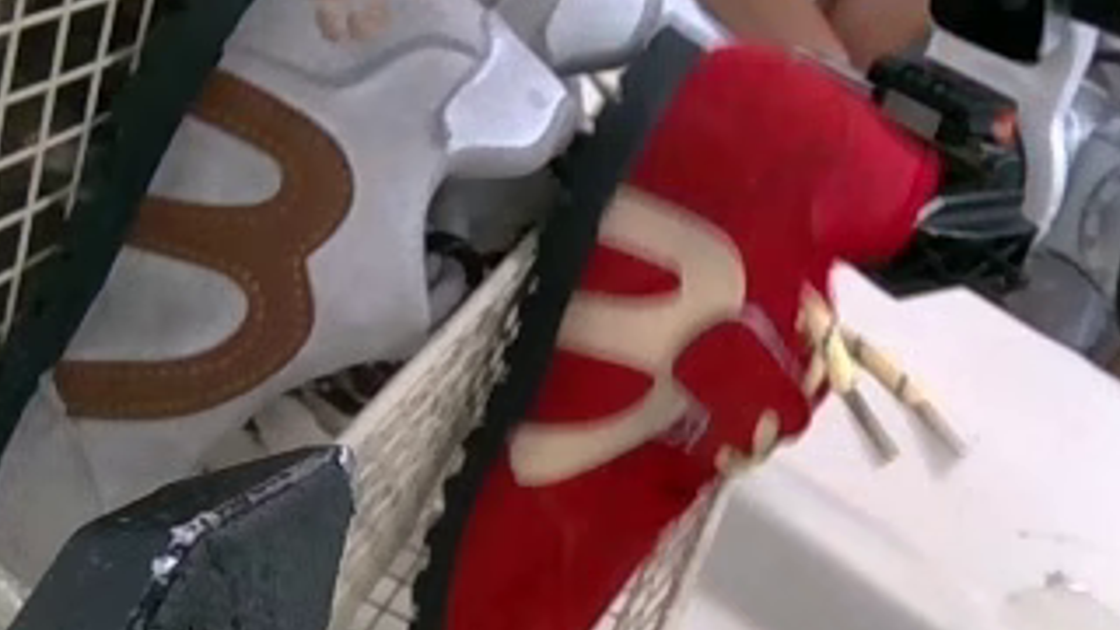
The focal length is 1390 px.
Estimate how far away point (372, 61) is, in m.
0.240
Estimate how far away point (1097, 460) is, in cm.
71.4
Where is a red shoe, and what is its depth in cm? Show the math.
Pixel: (673, 341)
Edges: (601, 618), (808, 64)
Apparent size = √((808 - 601)² + (618 - 64)²) = 591 px
Real size ≈ 13.7 cm
Depth = focal length × real size / apparent size = 1390 × 13.7 / 591 = 32.2 cm
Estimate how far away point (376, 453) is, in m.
0.234
